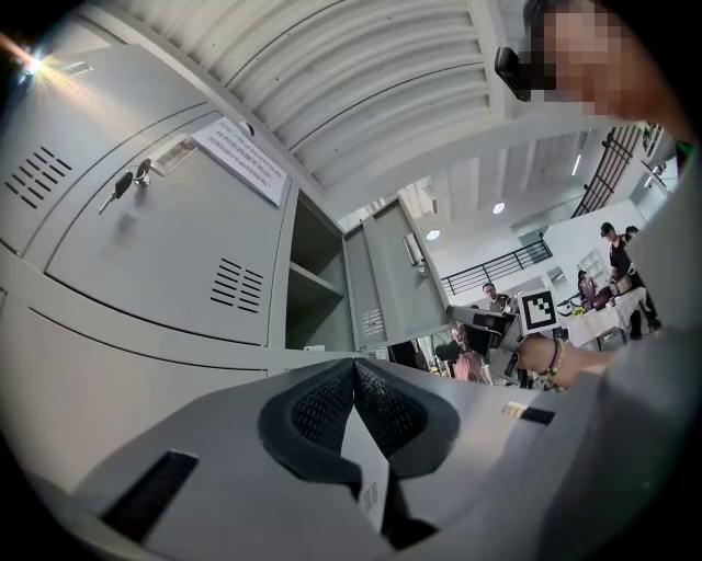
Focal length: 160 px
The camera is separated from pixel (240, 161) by 249 millimeters.
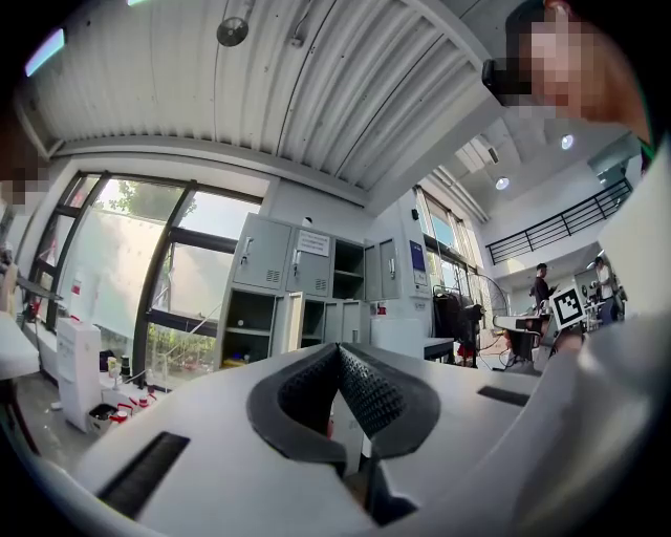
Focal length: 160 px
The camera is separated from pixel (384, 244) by 1102 millimeters.
